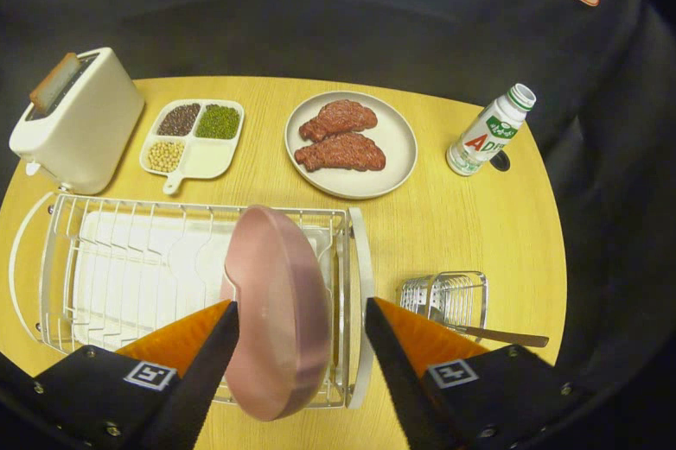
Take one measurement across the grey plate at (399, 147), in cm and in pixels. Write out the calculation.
True size ≈ 20.4 cm
Edges: (285, 145), (417, 145)
Size in pixels = 417 − 285 = 132 px
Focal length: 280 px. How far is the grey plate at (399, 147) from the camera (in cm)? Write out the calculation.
Distance = focal length × true size ÷ size in pixels = 280 × 20.4 ÷ 132 = 43.3 cm
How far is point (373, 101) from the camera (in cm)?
45.1
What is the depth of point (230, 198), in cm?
38.0
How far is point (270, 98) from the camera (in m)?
0.48
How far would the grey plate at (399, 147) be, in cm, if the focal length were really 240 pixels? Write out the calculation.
Distance = focal length × true size ÷ size in pixels = 240 × 20.4 ÷ 132 = 37.1 cm
